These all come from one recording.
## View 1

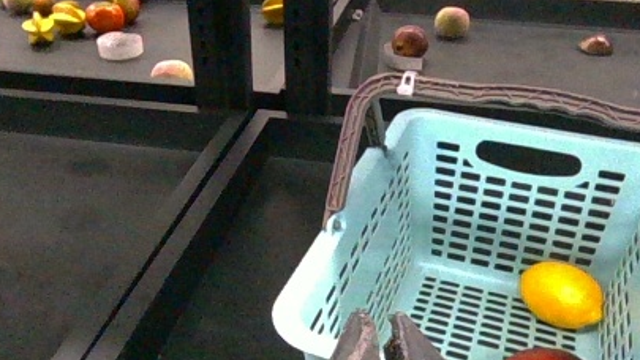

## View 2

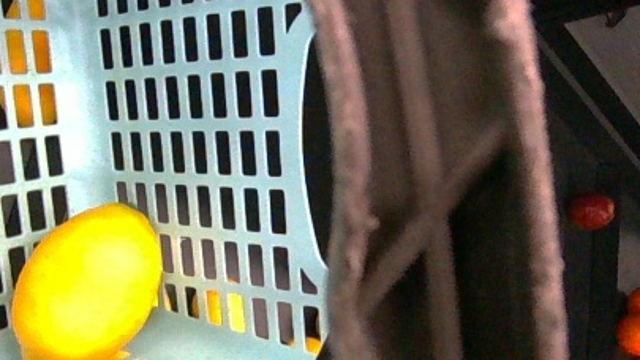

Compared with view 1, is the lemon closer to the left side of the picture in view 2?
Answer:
yes
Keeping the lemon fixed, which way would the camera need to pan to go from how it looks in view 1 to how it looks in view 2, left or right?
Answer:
right
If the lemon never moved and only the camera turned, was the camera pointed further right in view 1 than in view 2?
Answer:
no
